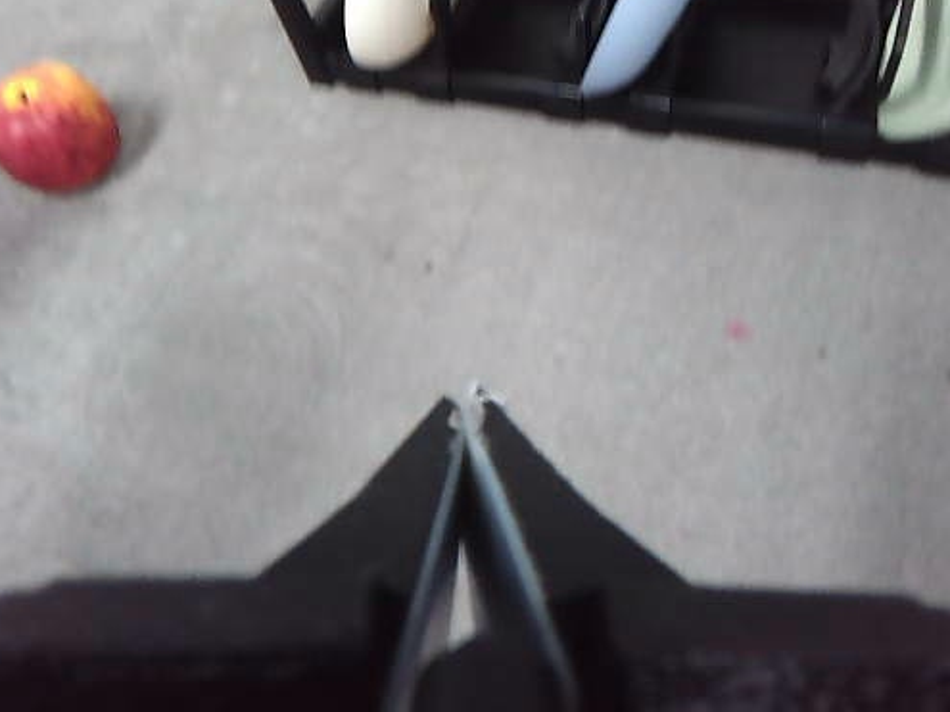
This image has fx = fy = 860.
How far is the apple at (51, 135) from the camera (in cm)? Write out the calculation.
Real size ≈ 7.5 cm
Edge pixels: (11, 75), (85, 186)
Size in the image = √((85 - 11)² + (186 - 75)²) = 133 px
Depth = focal length · real size / size in the image = 860 · 7.5 / 133 = 48.5 cm
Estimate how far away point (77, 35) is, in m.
0.63
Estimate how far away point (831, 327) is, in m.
0.40
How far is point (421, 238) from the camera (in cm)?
47.0
